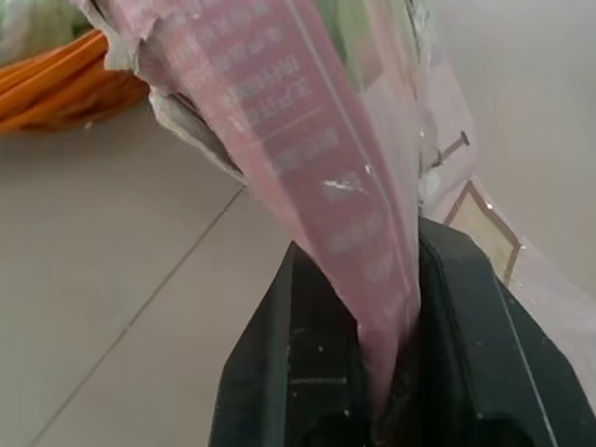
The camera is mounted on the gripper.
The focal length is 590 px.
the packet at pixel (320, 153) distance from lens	5.9 cm
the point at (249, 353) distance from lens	6.1 cm
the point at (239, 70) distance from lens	5.9 cm
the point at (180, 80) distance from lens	6.2 cm
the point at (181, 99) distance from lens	6.4 cm
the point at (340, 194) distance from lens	6.0 cm
